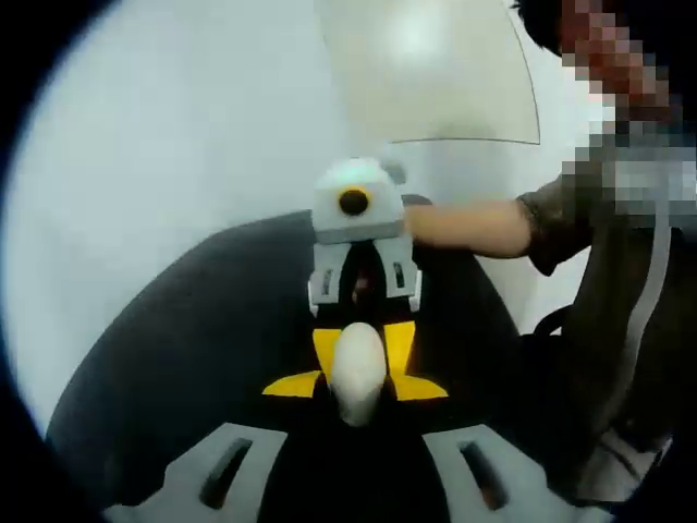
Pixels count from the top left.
Tell me the distance from the viewpoint to point [528, 199]. Report lengths in centimeters.
25.8cm.

Tell me the distance from the viewpoint to point [171, 356]. Report lengths in centimeters.
18.6cm.

Tell me the distance from the viewpoint to point [503, 208]. Report lengths in centimeters.
26.0cm.

Tell me the distance from the viewpoint to point [270, 135]. Report lengths in centimeters.
54.2cm.

Tell me the distance from the viewpoint to point [158, 292]. Report lengths in centimeters.
35.1cm.

Tell me the distance from the viewpoint to point [484, 296]. Report lengths in centimeters.
19.5cm.

What's the depth to point [200, 178], in centimeters?
60.3cm.

